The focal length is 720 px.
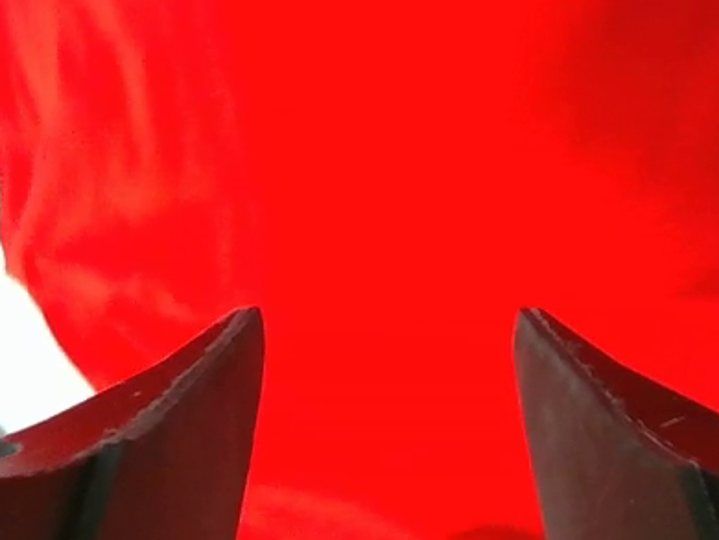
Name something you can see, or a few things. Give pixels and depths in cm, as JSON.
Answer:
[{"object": "red cloth", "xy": [400, 69], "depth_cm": 21.0}]

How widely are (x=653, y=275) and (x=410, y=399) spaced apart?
102mm

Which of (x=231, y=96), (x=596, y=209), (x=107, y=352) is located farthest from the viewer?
(x=107, y=352)

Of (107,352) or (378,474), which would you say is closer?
(378,474)

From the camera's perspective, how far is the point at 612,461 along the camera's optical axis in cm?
8.4

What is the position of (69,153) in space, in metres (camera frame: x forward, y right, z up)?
(0.326, -0.130, 0.052)

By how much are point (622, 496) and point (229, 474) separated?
0.063m

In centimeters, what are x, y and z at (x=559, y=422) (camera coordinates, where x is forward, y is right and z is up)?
(10.9, 3.0, -2.3)

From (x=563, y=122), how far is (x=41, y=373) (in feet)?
1.158

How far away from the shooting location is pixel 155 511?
0.277 feet

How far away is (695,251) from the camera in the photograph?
177 millimetres

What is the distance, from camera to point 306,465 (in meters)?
0.304

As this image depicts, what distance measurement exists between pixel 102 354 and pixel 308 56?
8.58 inches

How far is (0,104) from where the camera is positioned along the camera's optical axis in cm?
35.4

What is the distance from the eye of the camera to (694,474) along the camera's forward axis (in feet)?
0.209

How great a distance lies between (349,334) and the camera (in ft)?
0.865

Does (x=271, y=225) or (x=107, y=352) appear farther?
(x=107, y=352)

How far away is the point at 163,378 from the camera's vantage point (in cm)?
10.4
